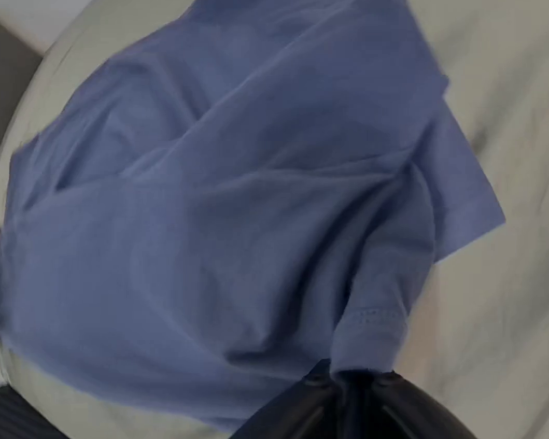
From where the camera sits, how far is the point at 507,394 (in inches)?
2.98

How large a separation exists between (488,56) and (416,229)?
115 mm

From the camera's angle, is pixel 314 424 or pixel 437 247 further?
pixel 437 247

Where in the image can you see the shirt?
[227, 176]

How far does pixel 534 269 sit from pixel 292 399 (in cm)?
10.6

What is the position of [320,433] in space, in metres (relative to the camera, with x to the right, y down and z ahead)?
(0.010, 0.060, 0.068)

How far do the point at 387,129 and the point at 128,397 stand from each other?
0.21 m

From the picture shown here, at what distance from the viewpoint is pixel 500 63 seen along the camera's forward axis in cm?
11.3

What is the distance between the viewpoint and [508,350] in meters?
0.08

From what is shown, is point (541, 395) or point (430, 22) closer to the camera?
point (541, 395)

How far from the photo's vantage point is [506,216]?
96 millimetres

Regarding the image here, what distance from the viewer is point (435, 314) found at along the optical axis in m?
0.10

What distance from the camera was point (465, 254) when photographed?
100mm

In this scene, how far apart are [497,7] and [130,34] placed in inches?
16.27

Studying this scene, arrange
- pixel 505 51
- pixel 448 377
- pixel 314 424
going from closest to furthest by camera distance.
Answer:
1. pixel 314 424
2. pixel 448 377
3. pixel 505 51

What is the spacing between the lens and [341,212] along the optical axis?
0.393ft

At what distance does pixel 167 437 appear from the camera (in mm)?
141

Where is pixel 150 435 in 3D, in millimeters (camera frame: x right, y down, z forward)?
(-89, 132, 147)
